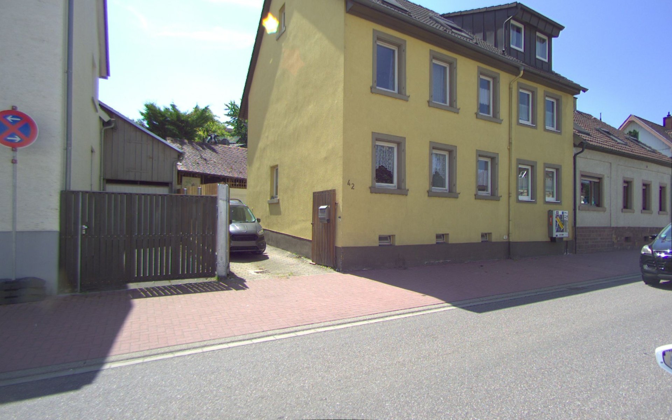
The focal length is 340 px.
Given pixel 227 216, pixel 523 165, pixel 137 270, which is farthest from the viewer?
pixel 523 165

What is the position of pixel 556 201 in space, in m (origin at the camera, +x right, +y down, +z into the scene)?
(8.98, -0.43, 14.21)

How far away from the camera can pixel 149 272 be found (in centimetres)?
685

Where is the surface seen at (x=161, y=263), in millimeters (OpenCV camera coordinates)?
(-3569, 977, 6930)

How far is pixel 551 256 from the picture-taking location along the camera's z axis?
12582 mm

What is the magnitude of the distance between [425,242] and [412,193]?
150 centimetres

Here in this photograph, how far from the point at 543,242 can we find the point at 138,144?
1675 centimetres

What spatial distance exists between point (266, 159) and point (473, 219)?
8134 mm

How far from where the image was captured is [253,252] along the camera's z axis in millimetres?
11293

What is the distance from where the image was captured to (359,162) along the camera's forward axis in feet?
30.5

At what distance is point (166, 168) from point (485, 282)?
1293 cm

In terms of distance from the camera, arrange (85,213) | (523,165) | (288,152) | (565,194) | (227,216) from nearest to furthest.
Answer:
(85,213) < (227,216) < (288,152) < (523,165) < (565,194)

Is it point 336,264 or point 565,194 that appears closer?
point 336,264

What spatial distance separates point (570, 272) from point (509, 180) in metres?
4.10

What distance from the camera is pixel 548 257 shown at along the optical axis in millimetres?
12329

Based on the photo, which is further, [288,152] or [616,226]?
[616,226]

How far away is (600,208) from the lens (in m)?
16.2

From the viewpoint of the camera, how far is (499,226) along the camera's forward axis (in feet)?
40.9

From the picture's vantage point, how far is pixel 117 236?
656 centimetres

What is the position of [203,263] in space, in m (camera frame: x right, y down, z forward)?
(-2.87, 1.03, 7.29)

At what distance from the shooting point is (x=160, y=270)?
696 centimetres

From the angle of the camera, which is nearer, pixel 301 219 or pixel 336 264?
pixel 336 264

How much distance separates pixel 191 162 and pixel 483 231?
14618mm
